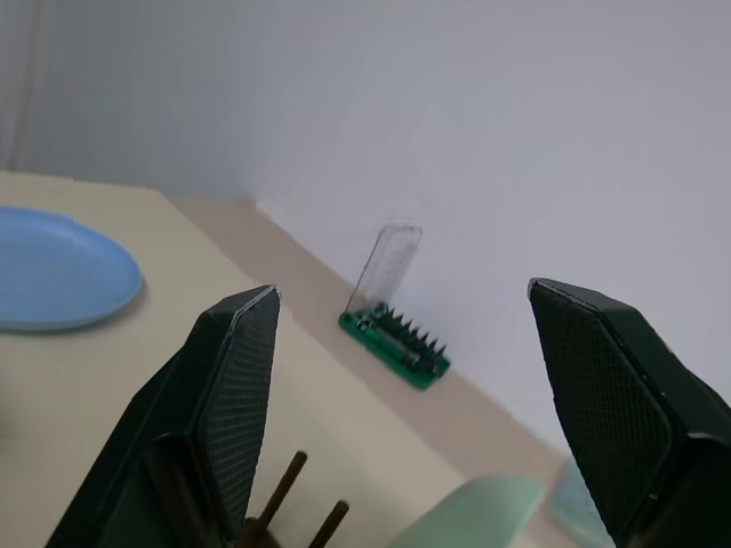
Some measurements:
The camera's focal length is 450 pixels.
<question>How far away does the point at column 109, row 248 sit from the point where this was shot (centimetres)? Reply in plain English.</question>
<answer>In camera coordinates, the point at column 109, row 248 has a depth of 48.9 centimetres.</answer>
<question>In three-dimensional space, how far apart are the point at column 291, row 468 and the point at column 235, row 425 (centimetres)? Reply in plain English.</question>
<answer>The segment joining the point at column 291, row 468 and the point at column 235, row 425 has a length of 20.7 centimetres.</answer>
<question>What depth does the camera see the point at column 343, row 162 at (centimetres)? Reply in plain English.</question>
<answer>The camera sees the point at column 343, row 162 at a depth of 77.4 centimetres.</answer>
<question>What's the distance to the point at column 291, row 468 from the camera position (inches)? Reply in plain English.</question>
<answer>The distance between the lens and the point at column 291, row 468 is 10.1 inches.</answer>
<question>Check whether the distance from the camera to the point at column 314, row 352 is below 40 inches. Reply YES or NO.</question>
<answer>YES</answer>
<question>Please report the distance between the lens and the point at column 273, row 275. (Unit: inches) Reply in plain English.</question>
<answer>From the viewpoint of this photo, the point at column 273, row 275 is 26.5 inches away.</answer>
